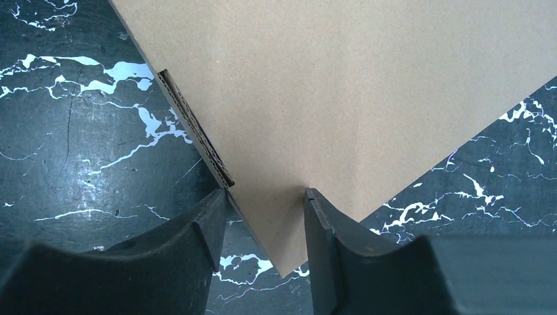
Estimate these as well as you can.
* **nearest to cam (the spot at pixel (184, 269)|the spot at pixel (259, 49)):** the spot at pixel (184, 269)
* **the spot at pixel (487, 199) distance to camera:** 28.6 centimeters
* **depth of the spot at pixel (343, 210):** 16.2 centimeters
